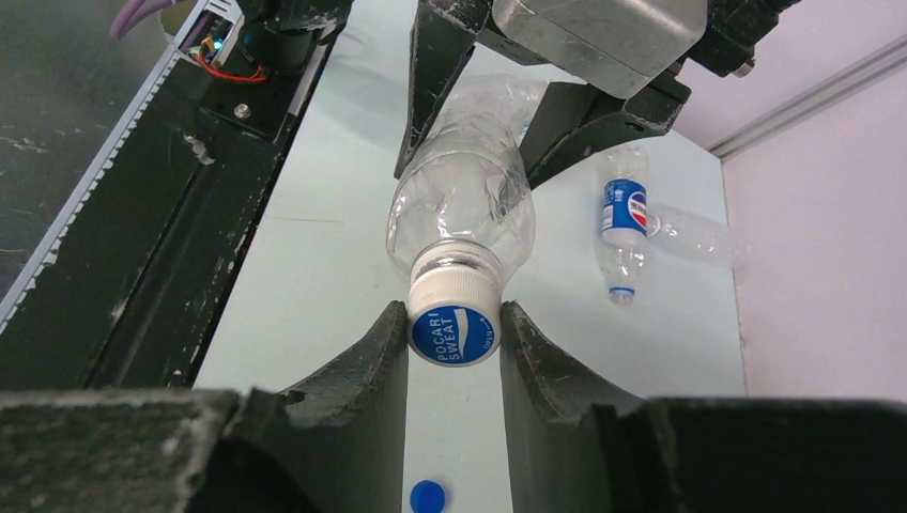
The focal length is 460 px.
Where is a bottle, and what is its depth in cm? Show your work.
Location: (621, 245)
Opposite edges: (601, 225), (646, 225)
Size in pixels = 646 - 601 = 45 px
Real size: about 5.8 cm
Distance from the camera = focal length * real size / size in pixels = 460 * 5.8 / 45 = 59.3 cm
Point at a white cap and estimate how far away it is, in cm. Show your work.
Location: (455, 293)
Opposite edges: (454, 243), (454, 366)
Size in pixels = 366 - 243 = 123 px
Real size: about 3.9 cm
Distance from the camera = focal length * real size / size in pixels = 460 * 3.9 / 123 = 14.6 cm
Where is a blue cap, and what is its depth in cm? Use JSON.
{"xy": [432, 492], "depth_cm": 41.0}
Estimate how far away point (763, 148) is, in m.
0.818
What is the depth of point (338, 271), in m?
0.445
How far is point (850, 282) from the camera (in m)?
0.626
